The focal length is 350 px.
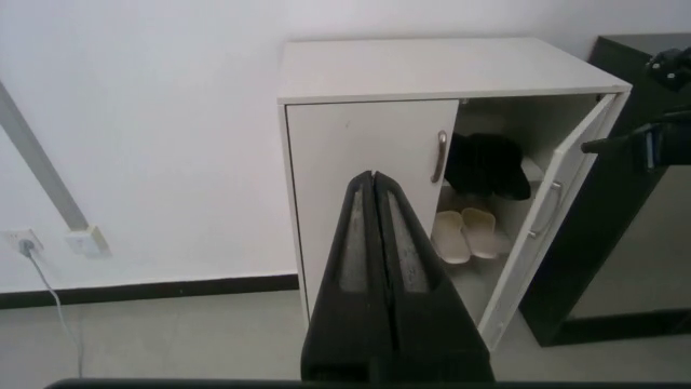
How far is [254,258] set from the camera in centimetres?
109.2

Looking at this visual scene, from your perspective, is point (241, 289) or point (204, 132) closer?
point (204, 132)

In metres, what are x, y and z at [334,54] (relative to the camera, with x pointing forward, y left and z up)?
(0.635, 0.019, 0.256)

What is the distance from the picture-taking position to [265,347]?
1045mm

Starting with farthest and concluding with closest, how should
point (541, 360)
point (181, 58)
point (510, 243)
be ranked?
point (541, 360)
point (510, 243)
point (181, 58)

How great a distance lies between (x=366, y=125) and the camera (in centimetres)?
51.1

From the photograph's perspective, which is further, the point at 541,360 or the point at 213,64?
the point at 541,360

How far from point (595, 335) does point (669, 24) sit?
0.845 m

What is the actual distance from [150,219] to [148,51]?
45.3 cm

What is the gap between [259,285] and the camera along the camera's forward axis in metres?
1.159

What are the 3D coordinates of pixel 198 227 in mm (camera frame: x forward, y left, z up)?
(985, 408, -82)

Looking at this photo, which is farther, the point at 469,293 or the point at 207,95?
the point at 469,293

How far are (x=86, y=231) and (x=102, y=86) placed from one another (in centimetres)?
42.1

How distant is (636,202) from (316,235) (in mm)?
625

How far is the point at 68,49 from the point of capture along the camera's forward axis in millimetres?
675

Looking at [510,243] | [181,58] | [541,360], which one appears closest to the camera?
[181,58]

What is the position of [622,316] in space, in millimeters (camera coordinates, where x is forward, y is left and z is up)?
(1016, -801, -341)

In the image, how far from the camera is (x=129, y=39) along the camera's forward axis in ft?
2.216

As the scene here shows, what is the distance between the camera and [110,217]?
930mm

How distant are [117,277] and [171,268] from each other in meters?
0.167

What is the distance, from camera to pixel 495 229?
0.904 metres

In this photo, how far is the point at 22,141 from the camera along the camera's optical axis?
75.9cm

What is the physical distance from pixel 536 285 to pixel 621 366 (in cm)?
36.3
